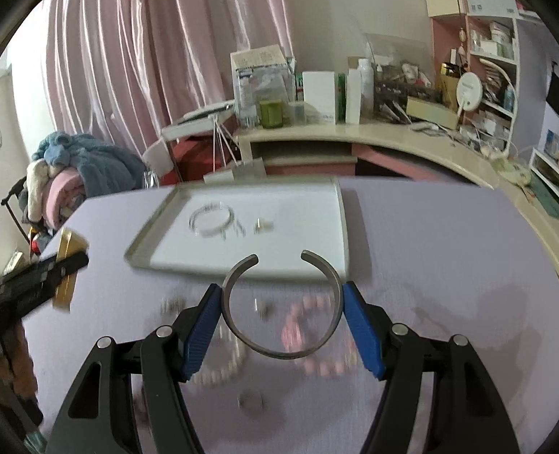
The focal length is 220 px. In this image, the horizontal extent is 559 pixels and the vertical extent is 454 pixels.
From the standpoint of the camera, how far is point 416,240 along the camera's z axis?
0.258m

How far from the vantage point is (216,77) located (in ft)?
2.647

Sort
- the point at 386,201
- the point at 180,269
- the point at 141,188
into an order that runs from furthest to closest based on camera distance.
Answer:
the point at 141,188 > the point at 386,201 > the point at 180,269

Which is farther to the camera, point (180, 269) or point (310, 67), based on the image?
point (310, 67)

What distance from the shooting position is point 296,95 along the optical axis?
2.199 feet

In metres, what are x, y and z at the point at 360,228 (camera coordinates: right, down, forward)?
(0.111, 0.001, 0.290)

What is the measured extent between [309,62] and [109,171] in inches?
42.77

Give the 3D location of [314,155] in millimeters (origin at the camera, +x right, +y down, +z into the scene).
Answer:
(119, -241, 718)

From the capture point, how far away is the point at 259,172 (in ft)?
2.327

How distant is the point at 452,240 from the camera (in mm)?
246

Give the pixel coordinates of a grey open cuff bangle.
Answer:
(283,305)

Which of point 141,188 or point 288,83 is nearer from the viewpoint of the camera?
point 288,83

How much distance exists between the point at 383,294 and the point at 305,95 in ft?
2.210

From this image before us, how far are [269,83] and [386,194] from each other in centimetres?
55.7

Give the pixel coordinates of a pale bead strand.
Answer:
[225, 360]

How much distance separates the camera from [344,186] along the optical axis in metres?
0.369

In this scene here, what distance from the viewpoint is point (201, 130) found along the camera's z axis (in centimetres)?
61.9

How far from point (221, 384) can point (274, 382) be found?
4.9 cm

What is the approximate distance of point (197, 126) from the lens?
0.611m
